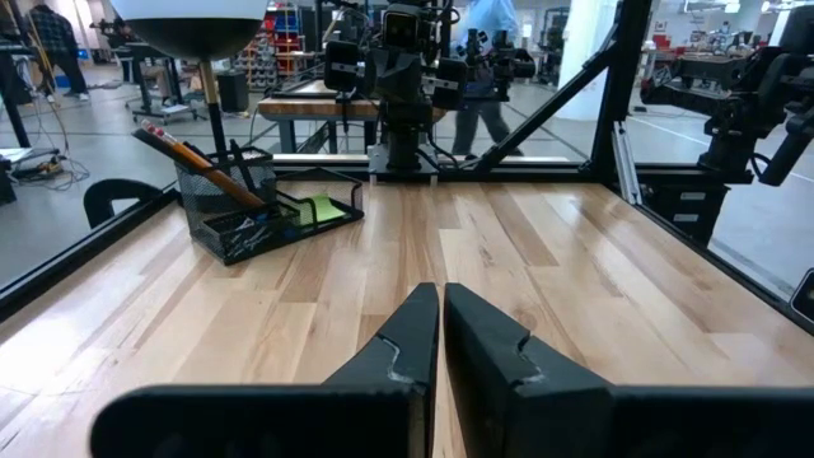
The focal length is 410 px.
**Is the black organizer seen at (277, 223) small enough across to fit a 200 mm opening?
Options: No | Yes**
Yes

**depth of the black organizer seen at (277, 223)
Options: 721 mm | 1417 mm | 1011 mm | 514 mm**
514 mm

